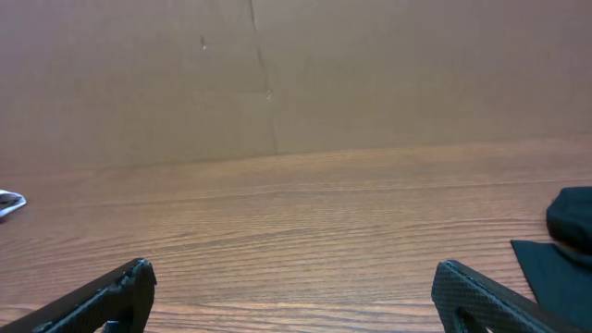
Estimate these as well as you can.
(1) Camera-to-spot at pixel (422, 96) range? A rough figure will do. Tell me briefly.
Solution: Around 22 inches.
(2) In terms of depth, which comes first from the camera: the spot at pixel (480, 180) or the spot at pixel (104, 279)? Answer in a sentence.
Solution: That's the spot at pixel (104, 279).
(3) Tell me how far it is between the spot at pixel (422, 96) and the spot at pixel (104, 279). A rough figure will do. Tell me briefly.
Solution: About 23 inches, straight-line.
